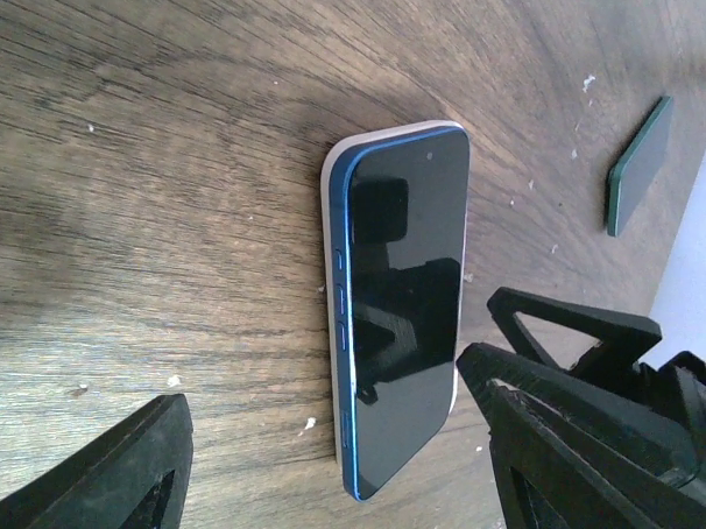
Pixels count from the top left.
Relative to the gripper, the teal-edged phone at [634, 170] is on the right.
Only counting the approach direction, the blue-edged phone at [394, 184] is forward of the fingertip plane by 7 cm.
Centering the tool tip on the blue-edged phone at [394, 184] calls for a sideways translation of 2 cm right.
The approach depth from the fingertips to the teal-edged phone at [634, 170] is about 31 cm.
